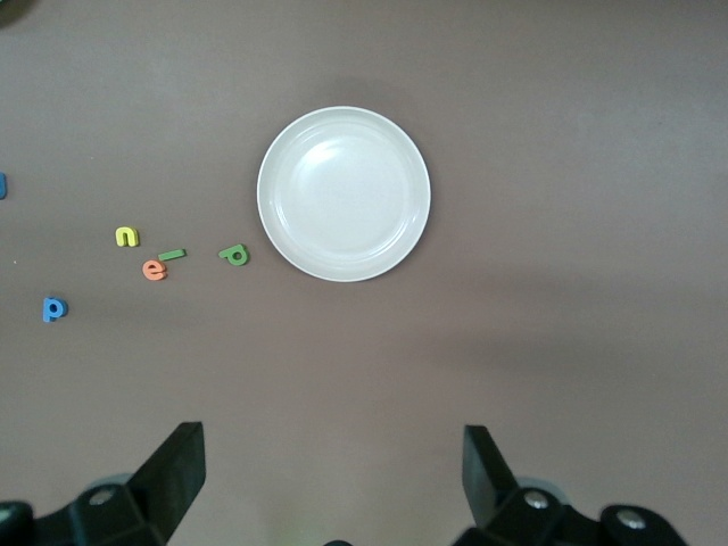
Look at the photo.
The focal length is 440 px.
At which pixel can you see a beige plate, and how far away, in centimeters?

x=344, y=193, 52 centimetres

